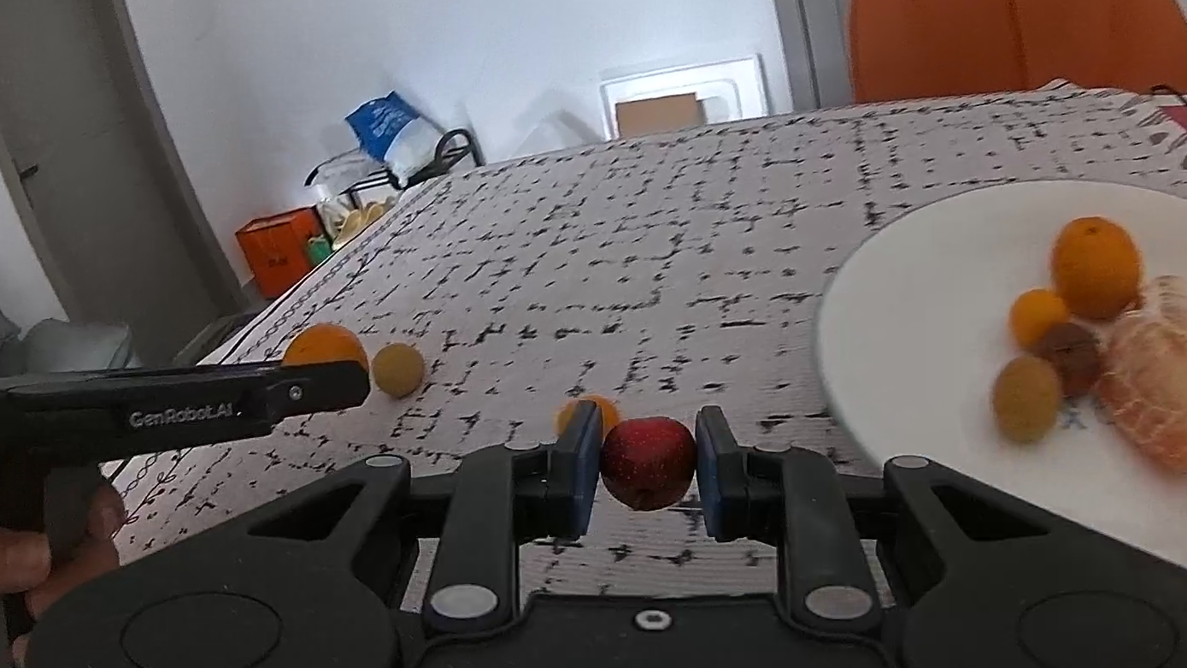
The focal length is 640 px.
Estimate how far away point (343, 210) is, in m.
2.037
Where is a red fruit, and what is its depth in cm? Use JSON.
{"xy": [646, 463], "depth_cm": 11.3}
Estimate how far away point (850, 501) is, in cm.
8.5
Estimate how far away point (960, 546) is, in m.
0.063
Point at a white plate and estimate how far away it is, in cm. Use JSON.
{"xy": [918, 249], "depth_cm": 25.0}
